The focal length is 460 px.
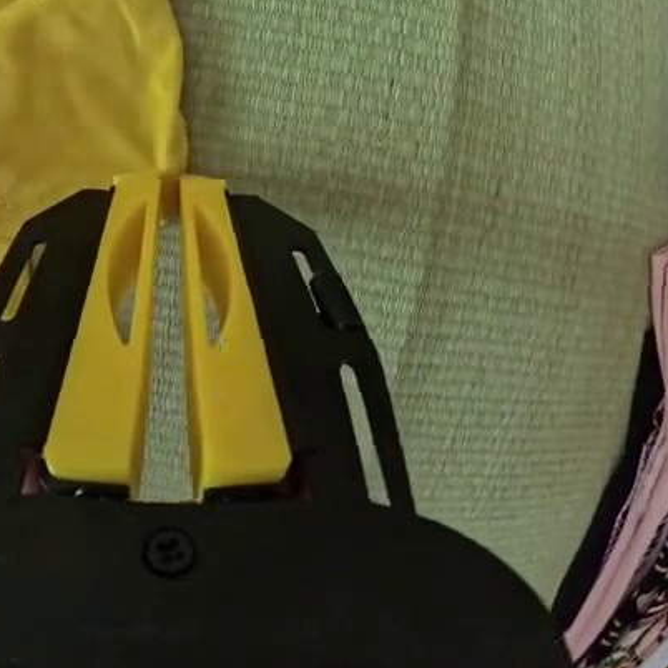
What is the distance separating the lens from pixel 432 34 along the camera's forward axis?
0.21m

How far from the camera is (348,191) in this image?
0.756ft

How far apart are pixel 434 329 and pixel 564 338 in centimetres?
9.8

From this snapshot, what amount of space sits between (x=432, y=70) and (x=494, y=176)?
2.68 inches

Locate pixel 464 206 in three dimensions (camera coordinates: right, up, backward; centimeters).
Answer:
(7.3, 6.4, -24.9)

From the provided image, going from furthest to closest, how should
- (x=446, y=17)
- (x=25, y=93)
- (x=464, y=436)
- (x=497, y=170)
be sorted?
1. (x=464, y=436)
2. (x=497, y=170)
3. (x=446, y=17)
4. (x=25, y=93)

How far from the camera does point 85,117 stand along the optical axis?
0.18m

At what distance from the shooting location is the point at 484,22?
22.0 centimetres

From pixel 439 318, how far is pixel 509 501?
0.16m

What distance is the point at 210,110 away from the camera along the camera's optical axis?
8.01 inches

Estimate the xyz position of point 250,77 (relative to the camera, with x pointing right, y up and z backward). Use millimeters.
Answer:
(-36, 125, -202)

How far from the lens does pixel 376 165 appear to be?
229 millimetres

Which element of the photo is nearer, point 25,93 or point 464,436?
point 25,93

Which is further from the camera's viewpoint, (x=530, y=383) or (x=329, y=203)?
(x=530, y=383)

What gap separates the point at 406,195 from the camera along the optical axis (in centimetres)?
23.7

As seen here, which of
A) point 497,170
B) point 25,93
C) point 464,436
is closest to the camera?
point 25,93

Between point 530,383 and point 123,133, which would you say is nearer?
point 123,133

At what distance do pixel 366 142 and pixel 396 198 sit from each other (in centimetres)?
3.3

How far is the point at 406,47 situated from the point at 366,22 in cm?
2.4

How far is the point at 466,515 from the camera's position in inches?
12.81

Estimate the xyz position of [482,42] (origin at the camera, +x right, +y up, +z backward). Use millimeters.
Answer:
(93, 148, -224)

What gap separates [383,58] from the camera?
21.2 cm

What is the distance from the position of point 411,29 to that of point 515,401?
22.7cm
